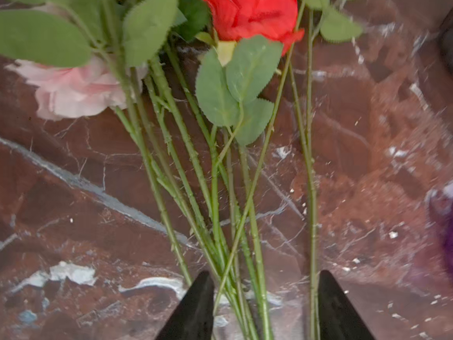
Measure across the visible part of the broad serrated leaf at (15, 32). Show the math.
Actual size ≈ 2.5 cm
Edges: (11, 58), (20, 9)
Apparent size = √((20 − 11)² + (58 − 9)²) = 50 px
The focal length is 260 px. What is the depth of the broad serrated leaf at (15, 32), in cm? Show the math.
Depth = focal length × actual size / apparent size = 260 × 2.5 / 50 = 13.0 cm
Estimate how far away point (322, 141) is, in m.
0.245
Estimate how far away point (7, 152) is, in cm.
20.3
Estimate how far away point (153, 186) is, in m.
0.201
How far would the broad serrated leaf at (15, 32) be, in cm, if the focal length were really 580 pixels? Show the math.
Depth = focal length × actual size / apparent size = 580 × 2.5 / 50 = 29.0 cm
